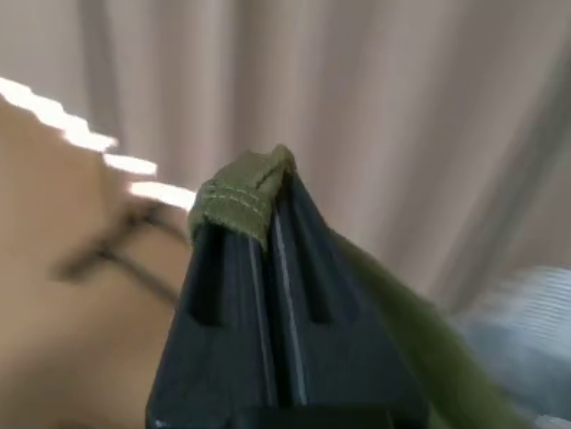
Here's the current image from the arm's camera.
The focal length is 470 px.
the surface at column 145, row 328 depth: 104 cm
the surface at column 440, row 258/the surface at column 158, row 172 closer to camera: the surface at column 440, row 258
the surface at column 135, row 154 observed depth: 125 cm
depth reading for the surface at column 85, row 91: 129 cm
